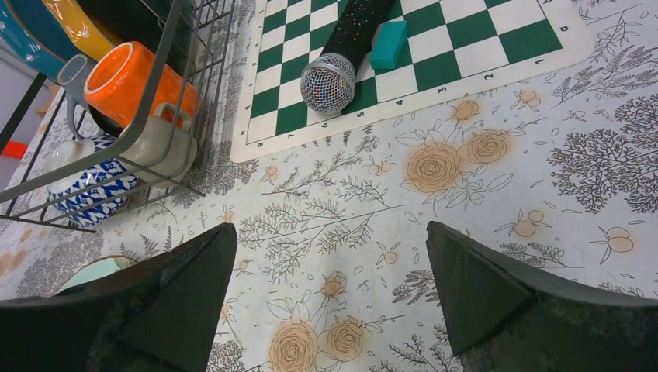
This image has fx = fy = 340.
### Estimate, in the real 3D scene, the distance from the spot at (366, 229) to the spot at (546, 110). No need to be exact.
6 inches.

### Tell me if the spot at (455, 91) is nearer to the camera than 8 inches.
No.

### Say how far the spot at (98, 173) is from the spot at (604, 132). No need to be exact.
18 inches.

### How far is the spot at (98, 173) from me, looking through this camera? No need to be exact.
14 inches.

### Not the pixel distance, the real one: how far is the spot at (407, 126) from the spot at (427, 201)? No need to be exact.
3 inches.

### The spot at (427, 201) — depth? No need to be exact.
10 inches.

